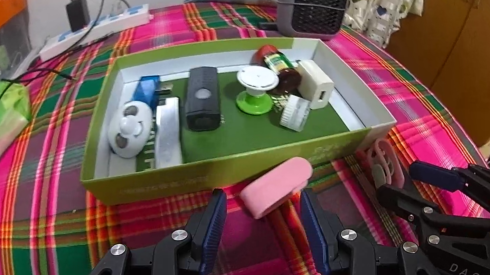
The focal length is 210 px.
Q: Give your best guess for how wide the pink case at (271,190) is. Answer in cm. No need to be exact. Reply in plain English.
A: Roughly 2 cm.
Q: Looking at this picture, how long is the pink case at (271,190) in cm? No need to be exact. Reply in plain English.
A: Maybe 5 cm.
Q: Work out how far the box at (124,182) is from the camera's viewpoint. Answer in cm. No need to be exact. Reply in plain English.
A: Around 10 cm.
